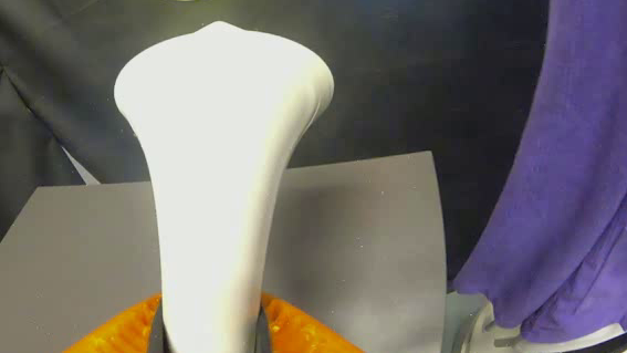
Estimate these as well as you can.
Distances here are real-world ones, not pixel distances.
point column 103, row 294–point column 377, row 83 distance: 586 mm
point column 337, row 66–point column 123, row 175 distance: 606 mm
point column 414, row 301–point column 142, row 309 distance: 155 mm
point column 337, row 66 camera depth: 637 mm
camera depth of point column 377, row 83: 653 mm
camera distance point column 123, row 175 minus point column 142, row 309: 707 mm
closer one (point column 103, row 294, point column 414, row 301): point column 414, row 301
